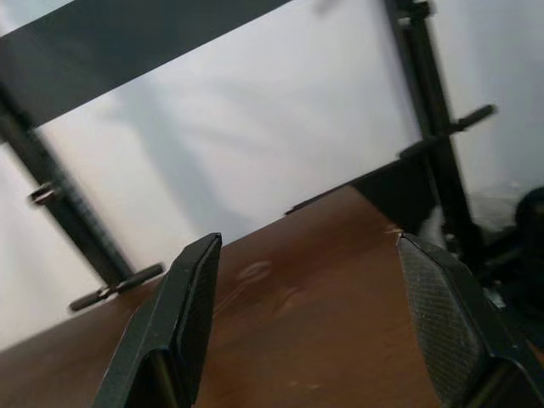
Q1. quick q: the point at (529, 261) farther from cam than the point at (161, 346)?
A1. Yes

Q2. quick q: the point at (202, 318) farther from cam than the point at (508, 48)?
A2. No

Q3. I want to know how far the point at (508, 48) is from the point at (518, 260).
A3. It's about 53.3 cm.

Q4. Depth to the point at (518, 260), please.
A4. About 85.9 cm from the camera.

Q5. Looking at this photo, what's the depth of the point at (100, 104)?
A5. Around 80.5 cm.

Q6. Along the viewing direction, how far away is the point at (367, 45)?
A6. Depth: 82.3 cm.

